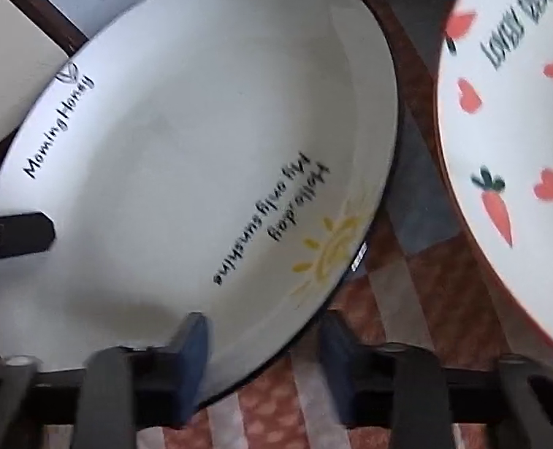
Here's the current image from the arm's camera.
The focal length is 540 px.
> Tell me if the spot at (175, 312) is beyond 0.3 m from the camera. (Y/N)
N.
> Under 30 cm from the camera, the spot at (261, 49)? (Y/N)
Y.
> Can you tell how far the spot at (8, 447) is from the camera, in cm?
6.5 cm from the camera.
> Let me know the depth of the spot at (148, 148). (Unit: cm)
24.2 cm, roughly.
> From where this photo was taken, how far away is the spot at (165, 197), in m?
Depth: 0.225 m.
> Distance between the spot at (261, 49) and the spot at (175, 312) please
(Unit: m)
0.116 m or so.
